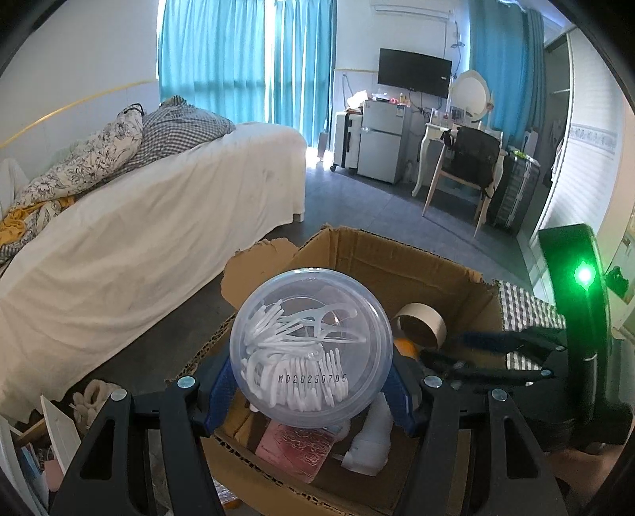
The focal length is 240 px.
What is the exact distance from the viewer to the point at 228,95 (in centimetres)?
219.9

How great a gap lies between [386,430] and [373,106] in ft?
7.86

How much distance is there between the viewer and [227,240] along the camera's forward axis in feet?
3.37

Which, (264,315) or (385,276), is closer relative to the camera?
(264,315)

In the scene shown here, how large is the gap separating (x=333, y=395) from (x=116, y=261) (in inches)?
31.32

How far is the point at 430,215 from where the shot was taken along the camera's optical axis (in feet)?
5.75

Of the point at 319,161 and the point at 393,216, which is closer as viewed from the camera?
the point at 393,216

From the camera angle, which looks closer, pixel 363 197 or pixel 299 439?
pixel 299 439

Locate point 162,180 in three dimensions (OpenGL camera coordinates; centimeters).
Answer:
(-48.6, 30.9, -67.6)

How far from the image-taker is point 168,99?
1.02 metres

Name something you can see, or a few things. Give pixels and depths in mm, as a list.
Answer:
- white sheet (139, 222): 638 mm
- open cardboard box (397, 254): 303 mm
- chair (464, 167): 1294 mm
- small fridge (383, 139): 1962 mm

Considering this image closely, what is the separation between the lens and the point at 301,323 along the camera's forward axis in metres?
0.09

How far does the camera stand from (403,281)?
32.0cm

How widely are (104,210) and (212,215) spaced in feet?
1.45

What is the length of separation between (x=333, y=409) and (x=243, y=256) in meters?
0.18

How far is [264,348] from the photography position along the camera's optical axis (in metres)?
0.09

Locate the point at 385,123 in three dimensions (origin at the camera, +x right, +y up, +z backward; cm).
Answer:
(71.1, 136.2, -186.3)

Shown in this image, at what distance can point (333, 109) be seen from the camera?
2.38 meters
